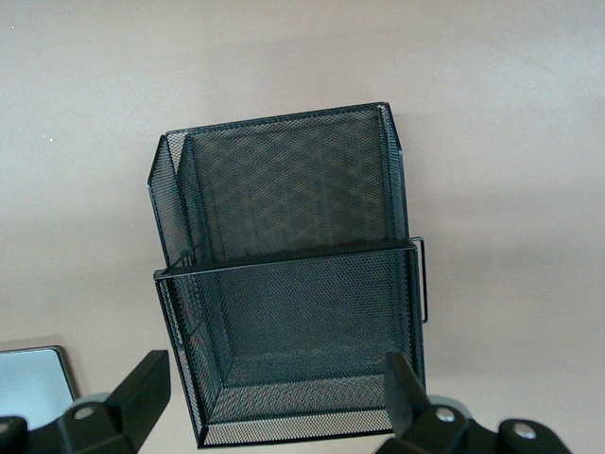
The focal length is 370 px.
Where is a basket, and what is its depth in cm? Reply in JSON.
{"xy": [288, 284], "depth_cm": 49.6}
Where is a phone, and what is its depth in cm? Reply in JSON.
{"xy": [36, 382], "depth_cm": 55.1}
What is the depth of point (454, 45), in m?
0.42
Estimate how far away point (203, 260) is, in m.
0.47
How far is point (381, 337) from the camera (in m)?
0.51
